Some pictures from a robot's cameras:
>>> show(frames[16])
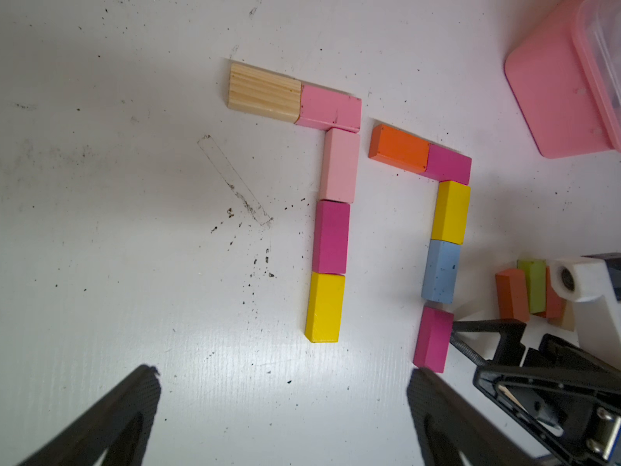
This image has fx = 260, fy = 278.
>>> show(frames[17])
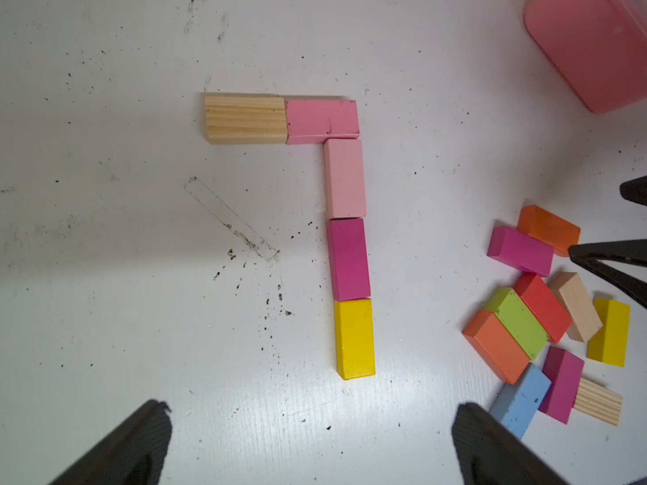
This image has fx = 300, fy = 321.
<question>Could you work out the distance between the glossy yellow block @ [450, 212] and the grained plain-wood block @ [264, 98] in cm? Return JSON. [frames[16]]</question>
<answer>{"result_cm": 21.9}</answer>
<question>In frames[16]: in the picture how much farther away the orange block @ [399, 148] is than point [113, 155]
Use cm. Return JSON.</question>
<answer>{"result_cm": 8.4}</answer>
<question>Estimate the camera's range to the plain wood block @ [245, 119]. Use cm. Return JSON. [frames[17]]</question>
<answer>{"result_cm": 22.4}</answer>
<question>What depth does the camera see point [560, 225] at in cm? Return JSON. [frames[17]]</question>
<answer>{"result_cm": 29.6}</answer>
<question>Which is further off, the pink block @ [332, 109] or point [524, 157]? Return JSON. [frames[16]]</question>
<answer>{"result": "point [524, 157]"}</answer>
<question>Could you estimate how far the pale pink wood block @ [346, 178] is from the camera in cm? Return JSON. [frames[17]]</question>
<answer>{"result_cm": 24.2}</answer>
